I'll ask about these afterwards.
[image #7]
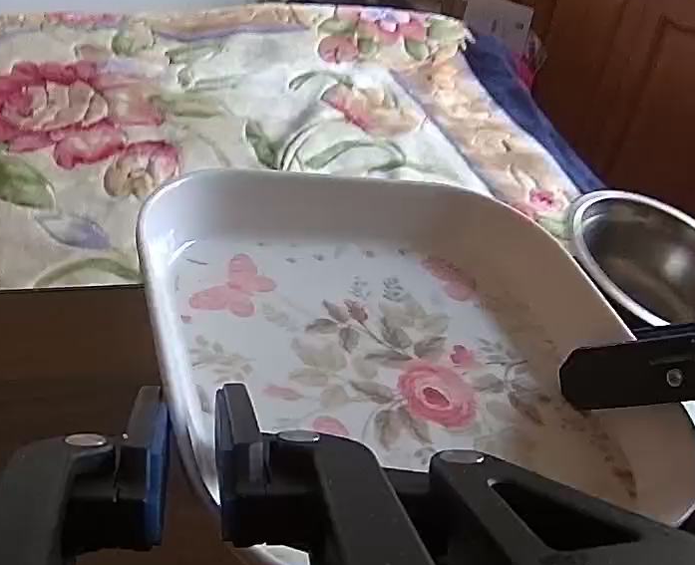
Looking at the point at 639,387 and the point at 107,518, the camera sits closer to the point at 107,518.
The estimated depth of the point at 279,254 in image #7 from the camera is 215mm.
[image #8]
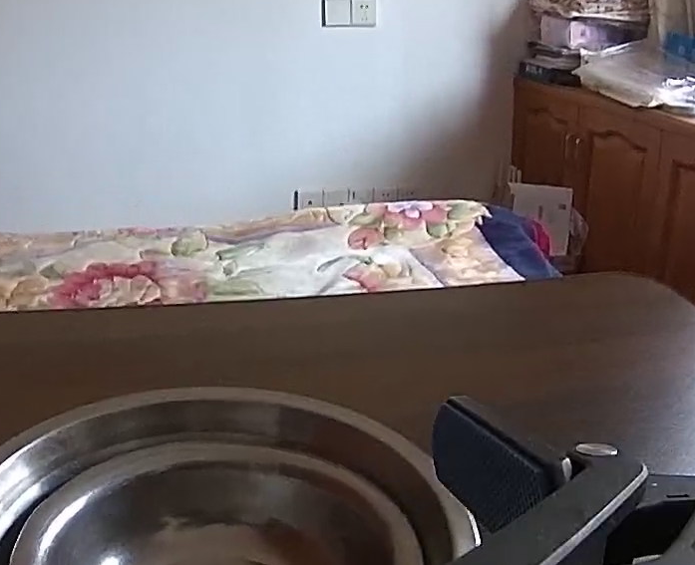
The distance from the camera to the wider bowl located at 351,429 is 274mm.
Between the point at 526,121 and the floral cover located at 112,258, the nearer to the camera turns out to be the floral cover located at 112,258.
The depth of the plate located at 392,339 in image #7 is 205mm.
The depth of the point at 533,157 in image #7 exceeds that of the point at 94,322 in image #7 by 793mm.
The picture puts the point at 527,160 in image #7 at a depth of 1091mm.
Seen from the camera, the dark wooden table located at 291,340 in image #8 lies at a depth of 516mm.
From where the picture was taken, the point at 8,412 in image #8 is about 402mm away.
